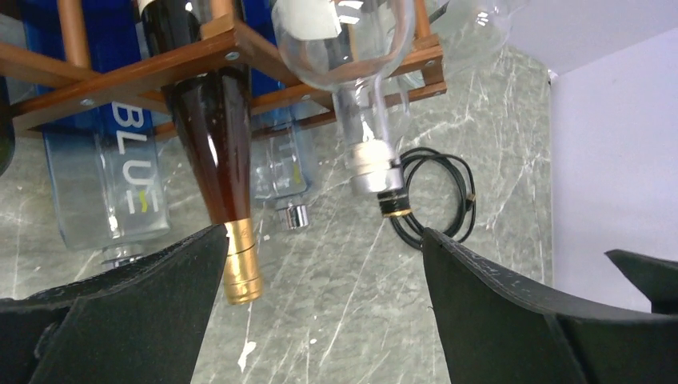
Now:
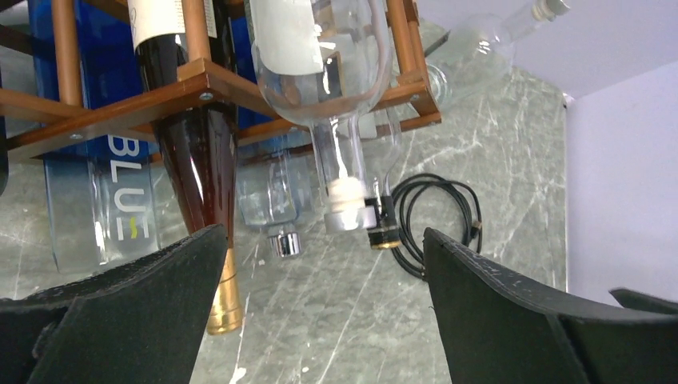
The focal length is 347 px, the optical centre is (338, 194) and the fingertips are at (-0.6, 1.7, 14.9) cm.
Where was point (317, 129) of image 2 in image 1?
[341, 92]
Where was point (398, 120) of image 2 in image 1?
[407, 89]
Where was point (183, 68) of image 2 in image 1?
[208, 25]
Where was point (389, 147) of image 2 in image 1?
[400, 116]
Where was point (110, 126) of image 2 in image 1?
[122, 91]
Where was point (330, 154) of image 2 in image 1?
[354, 117]
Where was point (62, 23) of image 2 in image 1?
out of view
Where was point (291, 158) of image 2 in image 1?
[299, 130]
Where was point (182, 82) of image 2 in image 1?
[207, 40]
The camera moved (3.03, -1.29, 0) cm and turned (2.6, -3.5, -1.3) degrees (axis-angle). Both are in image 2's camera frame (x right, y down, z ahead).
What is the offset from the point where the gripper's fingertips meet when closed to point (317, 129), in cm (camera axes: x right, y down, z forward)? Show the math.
Match in image 1: (341, 92)
Lens distortion: small
Without the rotation = (341, 92) rotated by (-2.6, 3.5, 1.3) degrees = (364, 109)
Disparity in x = 364 − 317 = 47 px
Pixels from centre = 364 − 338 = 26 px
Depth = (focal length × move right − pixels from centre × move ahead) ÷ disparity = (347 × 3.03 − 26 × 0) ÷ 47 = (1051.41 − 0) ÷ 47 = 1051.41 ÷ 47 = 22.4 cm
Right of the camera = (x − centre x) × depth ÷ focal length = (317 − 338) × 22.4 ÷ 347 = -1.4 cm
Down from the camera = (y − centre y) × depth ÷ focal length = (129 − 194) × 22.4 ÷ 347 = -4.2 cm
From the fingertips = (right, down, depth) − fingertips = (-1.4, -4.2, 22.4) − (-0.6, 1.7, 14.9) = (-0.8, -5.9, 7.5) cm
Between the fingers? no
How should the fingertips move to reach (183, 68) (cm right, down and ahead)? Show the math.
Match in image 1: (208, 25)
Lens distortion: small
Without the rotation = (208, 25) rotated by (-2.6, 3.5, 1.3) degrees = (238, 45)
Disparity in x = 238 − 183 = 55 px
Pixels from centre = 238 − 338 = -100 px
Depth = (focal length × move right − pixels from centre × move ahead) ÷ disparity = (347 × 3.03 − (-100) × 0) ÷ 55 = (1051.41 − 0) ÷ 55 = 1051.41 ÷ 55 = 19.1 cm
Right of the camera = (x − centre x) × depth ÷ focal length = (183 − 338) × 19.1 ÷ 347 = -8.5 cm
Down from the camera = (y − centre y) × depth ÷ focal length = (68 − 194) × 19.1 ÷ 347 = -6.9 cm
From the fingertips = (right, down, depth) − fingertips = (-8.5, -6.9, 19.1) − (-0.6, 1.7, 14.9) = (-7.9, -8.6, 4.2) cm
Between the fingers? no
